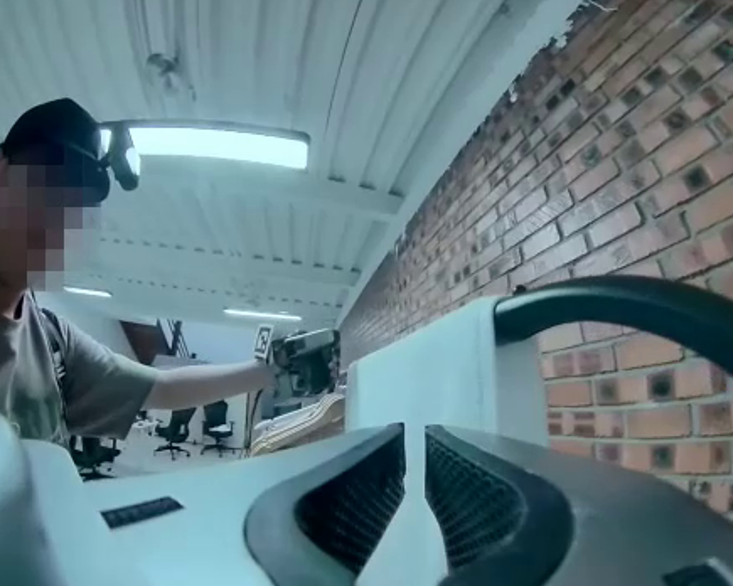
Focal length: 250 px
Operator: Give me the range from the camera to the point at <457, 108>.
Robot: 1189 mm
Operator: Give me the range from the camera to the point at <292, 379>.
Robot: 450 mm
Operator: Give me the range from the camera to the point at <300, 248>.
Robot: 2833 mm
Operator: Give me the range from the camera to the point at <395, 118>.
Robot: 1311 mm
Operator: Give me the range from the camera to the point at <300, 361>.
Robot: 447 mm
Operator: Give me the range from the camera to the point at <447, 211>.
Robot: 1033 mm
